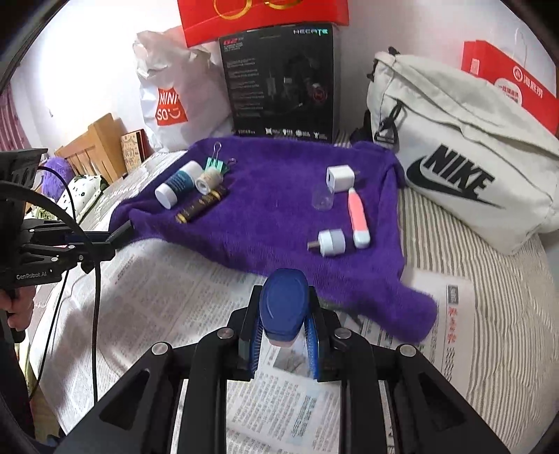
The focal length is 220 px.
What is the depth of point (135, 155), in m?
0.654
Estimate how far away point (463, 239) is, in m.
0.207
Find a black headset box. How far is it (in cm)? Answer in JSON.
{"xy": [280, 80], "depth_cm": 30.6}
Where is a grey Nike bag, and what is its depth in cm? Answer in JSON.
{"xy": [454, 178], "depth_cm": 19.5}
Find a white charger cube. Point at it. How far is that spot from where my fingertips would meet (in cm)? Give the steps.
Where the fingertips would meet: pixel (286, 296), depth ≈ 12.9 cm
White charger cube: pixel (340, 178), depth ≈ 25.2 cm
Ahead = object depth - fingertip depth = 25.2 - 12.9 = 12.3 cm
Right of the fingertips ≈ 6.7 cm
Down from the fingertips ≈ -10.9 cm
Total distance = sqrt(ahead^2 + right^2 + down^2) = sqrt(12.3^2 + 6.7^2 + (-10.9)^2) = 17.7 cm
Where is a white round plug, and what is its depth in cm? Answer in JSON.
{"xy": [330, 242], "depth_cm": 19.1}
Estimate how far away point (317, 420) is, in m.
0.113
